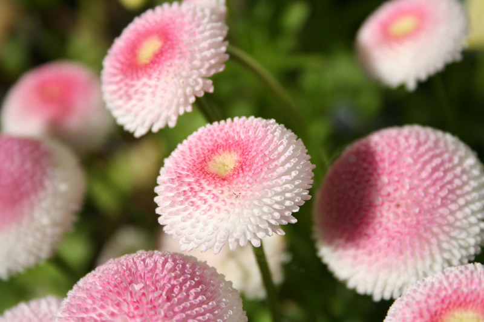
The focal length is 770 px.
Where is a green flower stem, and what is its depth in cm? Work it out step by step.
Pixel: (285, 103)
Opposite edges: (232, 45), (327, 164)
Apparent size = √((327 - 232)² + (164 - 45)²) = 152 px
True size ≈ 4.6 cm
Depth = focal length × true size / apparent size = 770 × 4.6 / 152 = 23.3 cm
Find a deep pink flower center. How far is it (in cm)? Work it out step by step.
Pixel: (403, 22)
Opposite edges: (382, 34), (425, 11)
Apparent size = √((425 - 382)² + (34 - 11)²) = 49 px
True size ≈ 1.5 cm
Depth = focal length × true size / apparent size = 770 × 1.5 / 49 = 23.6 cm
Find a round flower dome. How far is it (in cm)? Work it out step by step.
Pixel: (233, 183)
Opposite edges: (158, 220), (306, 151)
Apparent size = √((306 - 158)² + (220 - 151)²) = 163 px
True size ≈ 3.7 cm
Depth = focal length × true size / apparent size = 770 × 3.7 / 163 = 17.5 cm
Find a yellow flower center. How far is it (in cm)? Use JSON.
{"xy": [223, 163], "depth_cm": 17.9}
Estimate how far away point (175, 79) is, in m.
0.194
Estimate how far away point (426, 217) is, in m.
0.189
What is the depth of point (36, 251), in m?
0.225
